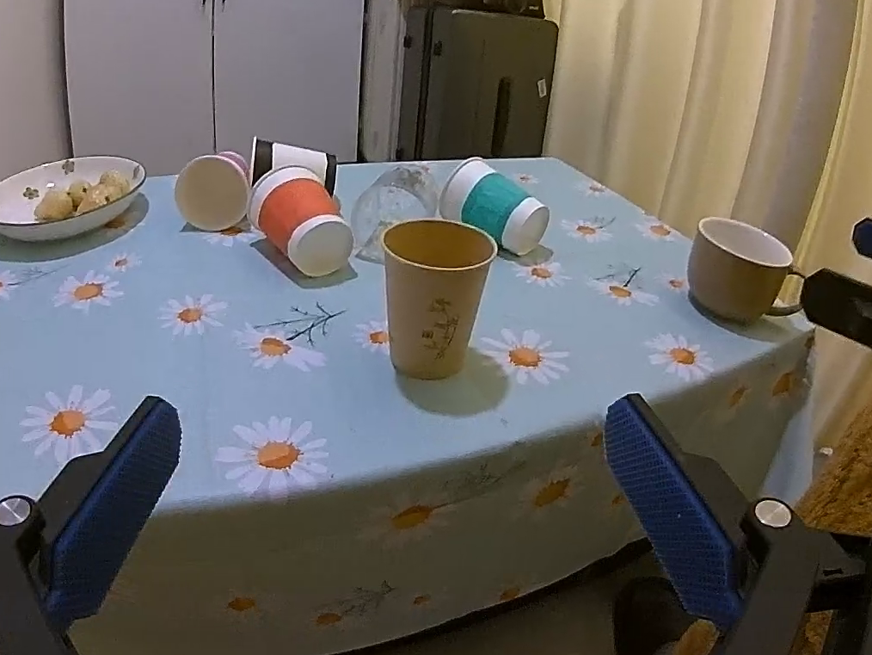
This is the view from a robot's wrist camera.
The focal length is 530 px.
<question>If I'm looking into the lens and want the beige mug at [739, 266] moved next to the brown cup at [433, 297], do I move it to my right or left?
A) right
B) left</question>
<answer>A</answer>
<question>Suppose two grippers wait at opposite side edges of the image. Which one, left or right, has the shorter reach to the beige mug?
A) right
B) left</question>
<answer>A</answer>
